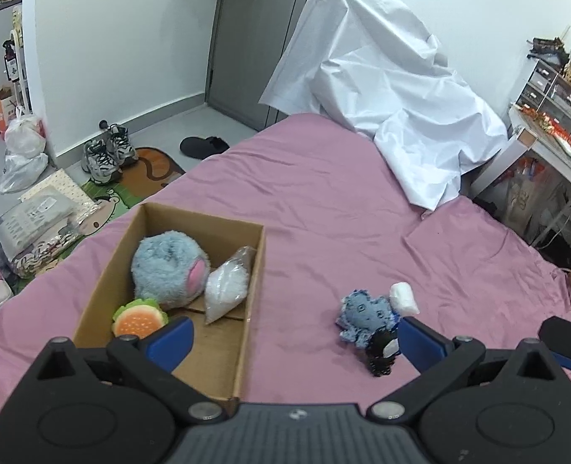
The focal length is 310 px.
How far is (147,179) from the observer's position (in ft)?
3.81

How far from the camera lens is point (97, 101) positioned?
1.10m

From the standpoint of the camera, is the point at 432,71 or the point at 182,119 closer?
the point at 432,71

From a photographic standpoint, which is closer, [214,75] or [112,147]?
[112,147]

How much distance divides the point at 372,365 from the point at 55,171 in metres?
1.36

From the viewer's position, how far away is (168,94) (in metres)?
1.44

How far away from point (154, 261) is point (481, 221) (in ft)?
2.09

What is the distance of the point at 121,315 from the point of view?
28.9 centimetres

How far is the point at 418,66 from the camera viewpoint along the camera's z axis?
0.79m

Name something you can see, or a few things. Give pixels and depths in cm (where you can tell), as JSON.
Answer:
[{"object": "cardboard box", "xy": [254, 266]}, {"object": "floor", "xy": [190, 120], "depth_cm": 153.3}, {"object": "burger toy", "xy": [137, 320], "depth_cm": 29.2}, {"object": "white roll", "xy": [402, 298], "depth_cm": 38.1}, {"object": "blue crocheted toy", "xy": [364, 311], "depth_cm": 35.6}, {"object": "crumpled white sheet", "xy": [391, 102], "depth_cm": 77.0}]

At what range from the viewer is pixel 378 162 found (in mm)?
659

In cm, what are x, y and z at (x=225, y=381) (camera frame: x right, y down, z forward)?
(-6.7, 16.1, 30.9)

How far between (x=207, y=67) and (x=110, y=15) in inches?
27.66

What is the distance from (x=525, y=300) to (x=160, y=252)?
647mm

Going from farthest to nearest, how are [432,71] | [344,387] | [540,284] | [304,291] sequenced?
[432,71] → [540,284] → [304,291] → [344,387]

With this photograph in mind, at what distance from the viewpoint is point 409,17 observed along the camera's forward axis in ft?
2.44

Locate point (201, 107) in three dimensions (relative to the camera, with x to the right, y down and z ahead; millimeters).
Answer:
(-485, -716, 1651)

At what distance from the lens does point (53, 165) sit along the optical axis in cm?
107.8
